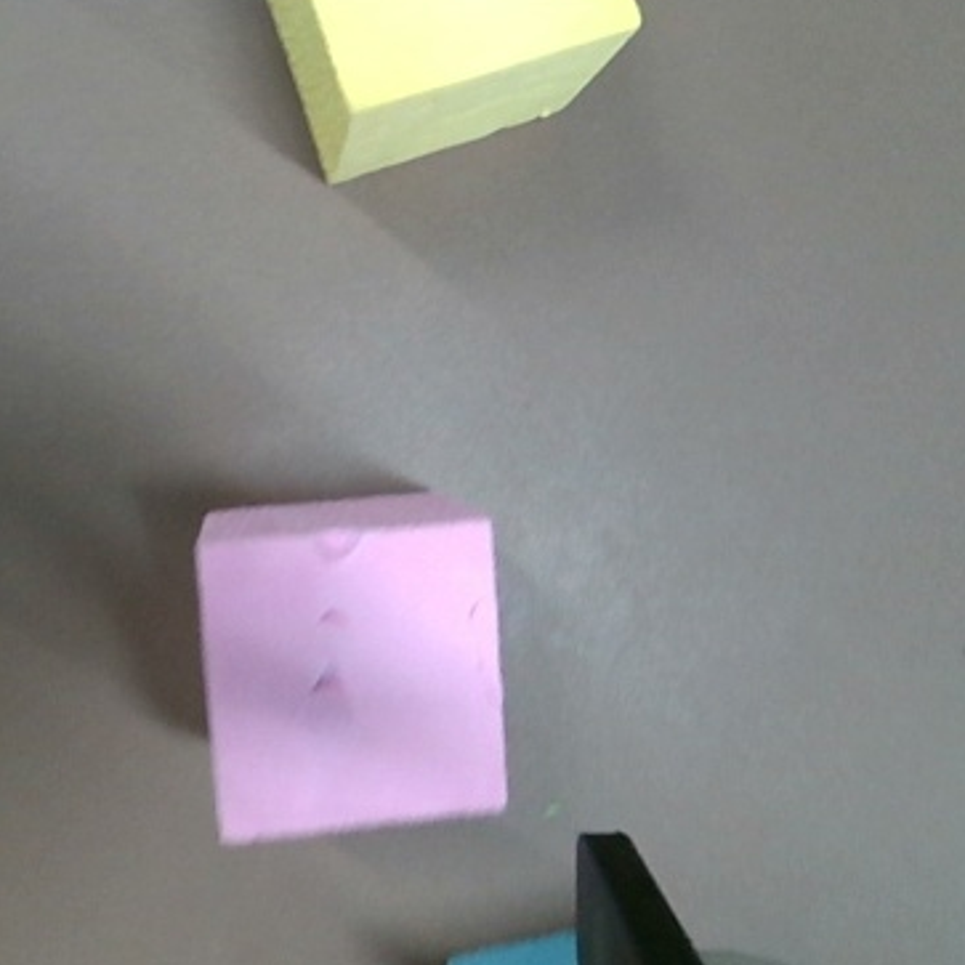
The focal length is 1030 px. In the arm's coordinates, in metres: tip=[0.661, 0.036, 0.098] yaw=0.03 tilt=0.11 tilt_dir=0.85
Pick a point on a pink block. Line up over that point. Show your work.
Pink block: at (352, 668)
Spot straight below the gripper: (272, 756)
Offset right in the picture: about 0.018 m
Offset up in the picture: about 0.017 m
Picture right, in the arm's axes = (cos(yaw), sin(yaw)) = (cos(0.03), sin(0.03)) = (1.000, 0.030)
Picture up, in the arm's axes = (-sin(yaw), cos(yaw)) = (-0.030, 1.000)
Move = offset right * picture right + offset up * picture up = 0.018 * (1.000, 0.030) + 0.017 * (-0.030, 1.000) = (0.017, 0.018) m
New position = tip + move = (0.661, 0.036) + (0.017, 0.018) = (0.678, 0.054) m
Length of the move = sqrt(0.017^2 + 0.018^2) = 0.025 m
Lined up to begin with (within 0.02 m)? 0.025 >= 0.02, so no
